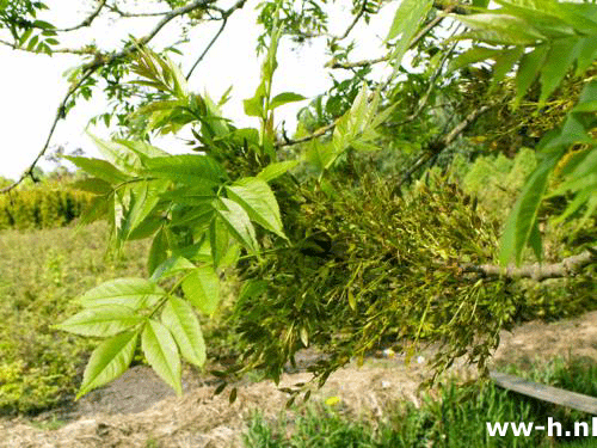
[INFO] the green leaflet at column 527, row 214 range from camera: 0.616 metres
